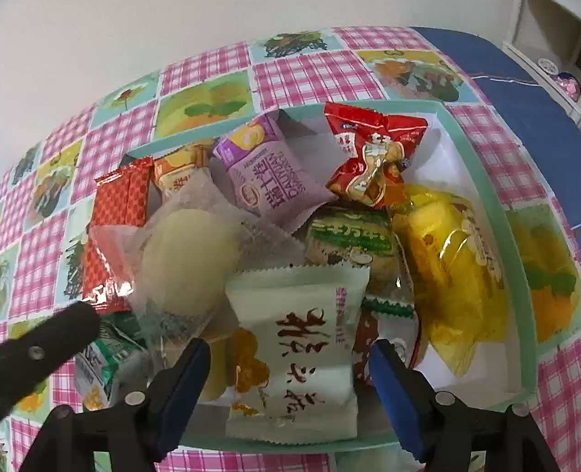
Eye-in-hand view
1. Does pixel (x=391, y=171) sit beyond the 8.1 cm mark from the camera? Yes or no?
yes
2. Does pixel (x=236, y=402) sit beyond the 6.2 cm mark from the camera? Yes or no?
yes
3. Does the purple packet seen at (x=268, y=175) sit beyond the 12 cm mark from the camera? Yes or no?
yes
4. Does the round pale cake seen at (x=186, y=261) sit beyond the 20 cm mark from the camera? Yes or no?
no
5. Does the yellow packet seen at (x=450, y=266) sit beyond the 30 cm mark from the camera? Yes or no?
no
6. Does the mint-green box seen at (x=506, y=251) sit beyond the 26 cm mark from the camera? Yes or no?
no
